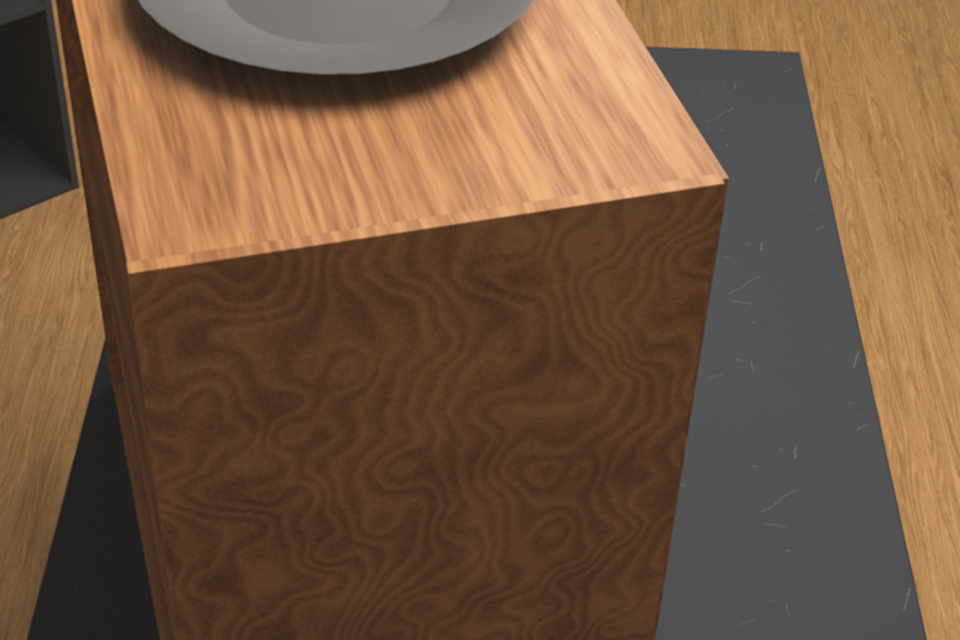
Relative to the surface at (346, 428), how far back does the surface at (99, 274) sit (feet)?
1.8
I'd like the distance from the camera to the surface at (96, 86). (in feet)
2.7
Can you tell how far the surface at (129, 451) is from the camera (feet)?
4.5
camera to the surface at (115, 356) distance pls
(in feet)
4.7
is the surface at (628, 480) further away than 2 feet from cam
yes
the camera and the surface at (931, 487) less than 10 feet apart?
yes
So how far is the surface at (628, 480) from the surface at (931, 487) (feet)?
4.8
The surface at (99, 274) from the surface at (115, 356), distance (feet)?
0.3
